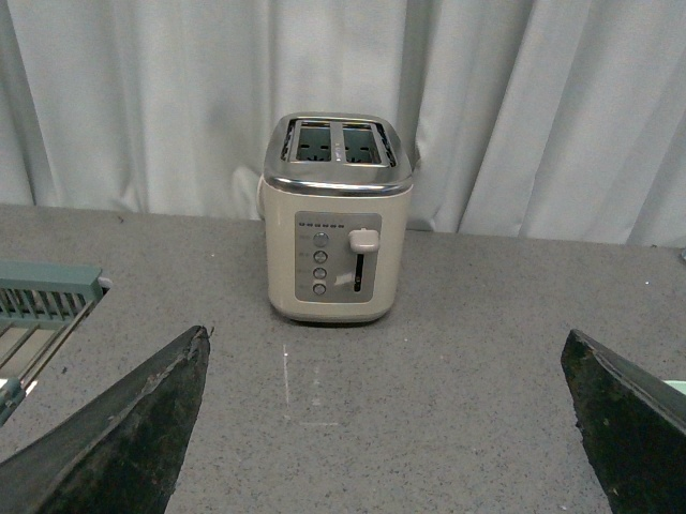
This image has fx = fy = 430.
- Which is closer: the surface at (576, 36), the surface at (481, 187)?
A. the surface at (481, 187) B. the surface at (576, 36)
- B. the surface at (576, 36)
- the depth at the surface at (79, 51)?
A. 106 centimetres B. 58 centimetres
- B. 58 centimetres
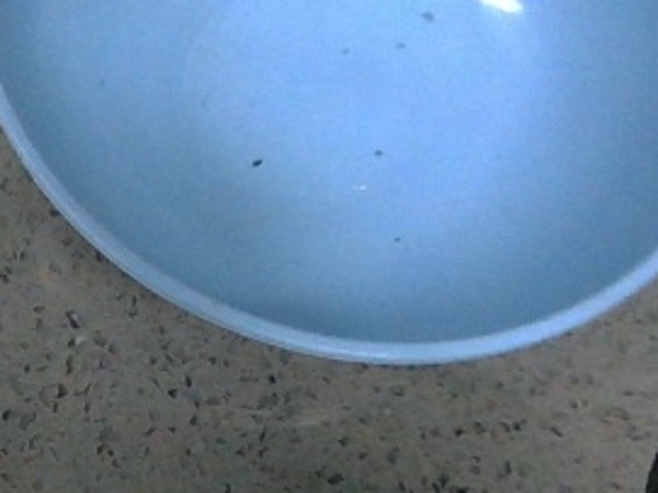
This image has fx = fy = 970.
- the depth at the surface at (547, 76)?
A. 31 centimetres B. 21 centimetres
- B. 21 centimetres
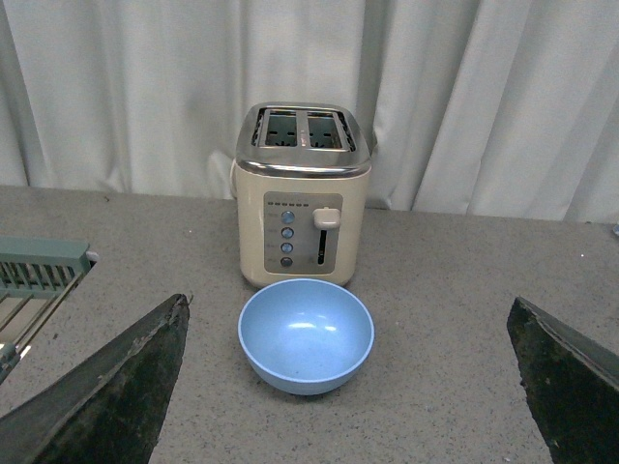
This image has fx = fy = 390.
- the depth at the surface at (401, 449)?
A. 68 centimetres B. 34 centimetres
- B. 34 centimetres
